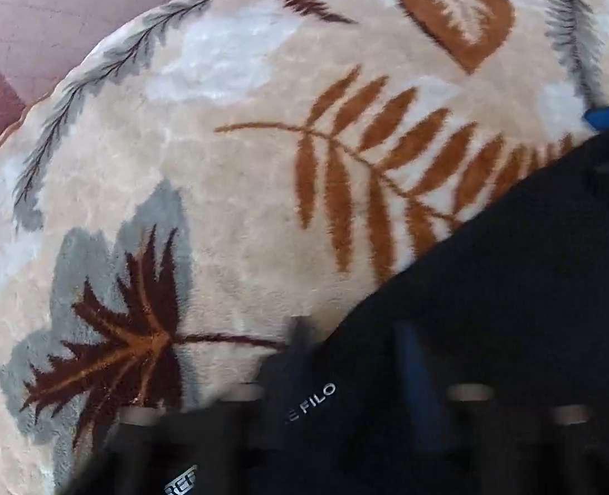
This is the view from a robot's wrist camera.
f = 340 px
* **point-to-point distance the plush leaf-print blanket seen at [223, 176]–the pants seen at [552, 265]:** 5.9in
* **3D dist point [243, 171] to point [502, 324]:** 4.9in
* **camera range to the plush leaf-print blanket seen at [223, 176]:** 5.9in
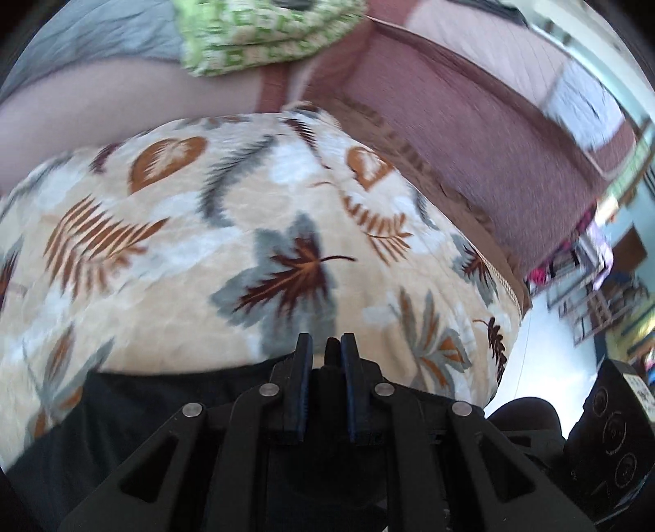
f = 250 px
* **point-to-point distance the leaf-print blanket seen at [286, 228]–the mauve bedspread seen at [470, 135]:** 19.1in
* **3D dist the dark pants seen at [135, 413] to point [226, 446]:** 5.2in
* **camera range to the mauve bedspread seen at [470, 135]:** 17.4in
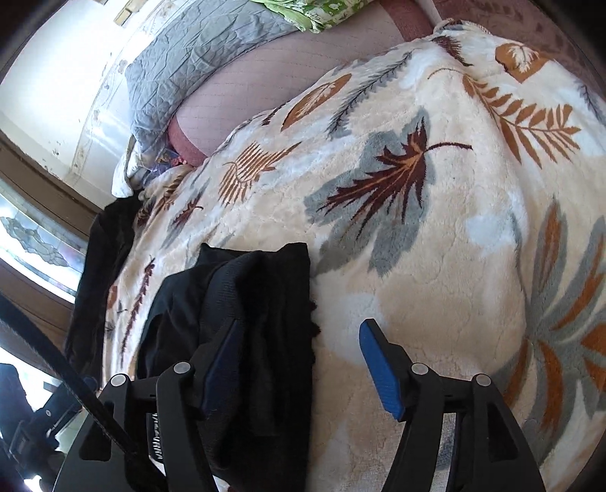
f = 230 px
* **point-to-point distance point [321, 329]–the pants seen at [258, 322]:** 1.6in
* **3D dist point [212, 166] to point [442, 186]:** 18.0in
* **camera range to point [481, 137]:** 4.1in
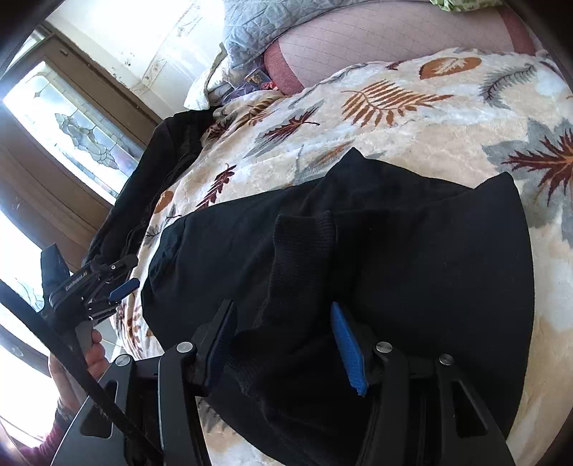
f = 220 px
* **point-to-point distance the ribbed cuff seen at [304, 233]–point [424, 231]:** 2.9in
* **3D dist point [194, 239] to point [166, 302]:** 3.1in
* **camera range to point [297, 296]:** 4.4in
